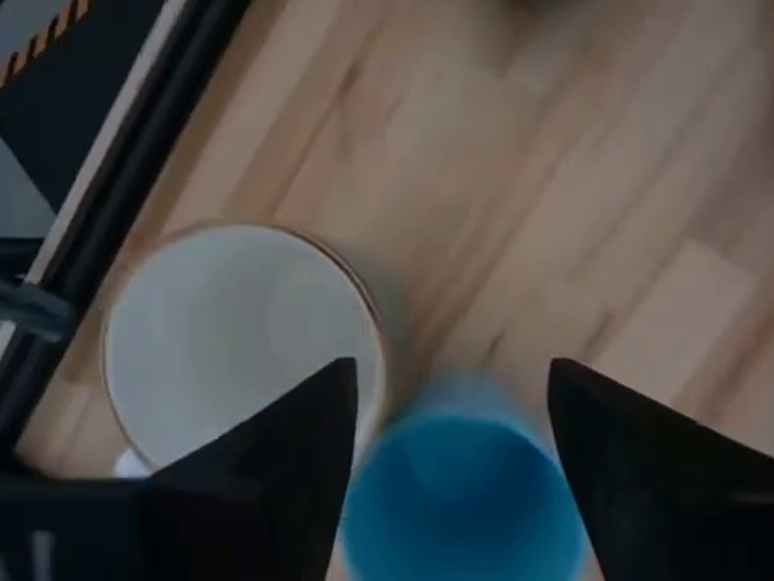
Q: How deep is the smooth blue mug at pixel [458, 483] relative to the fingertips, in the gripper's pointing direction? I need it in centimetres. Leave out the unit.
A: 11.8
Q: From the wrist camera's point of view, how high or low is the smooth blue mug at pixel [458, 483] relative to the gripper's aim? I need it in centimetres.
A: 12.3 down
